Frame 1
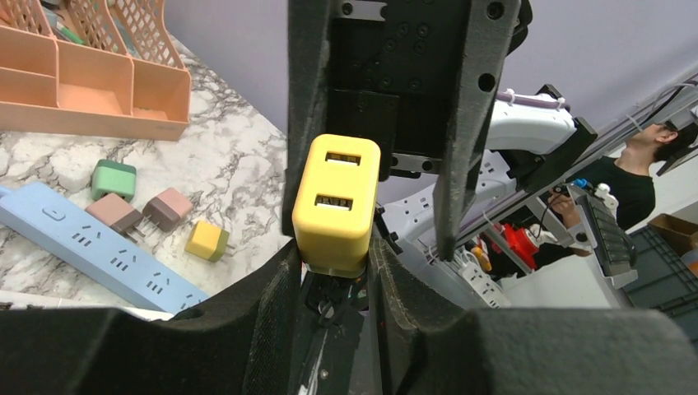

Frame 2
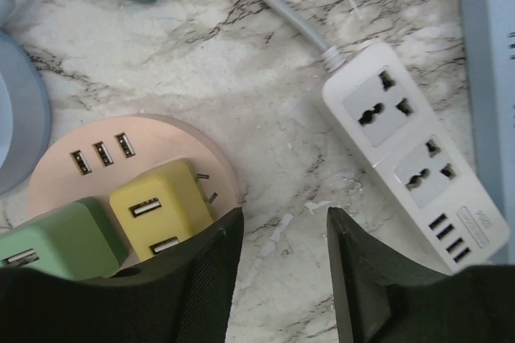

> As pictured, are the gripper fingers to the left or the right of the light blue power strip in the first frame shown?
right
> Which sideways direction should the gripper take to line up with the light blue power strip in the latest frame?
right
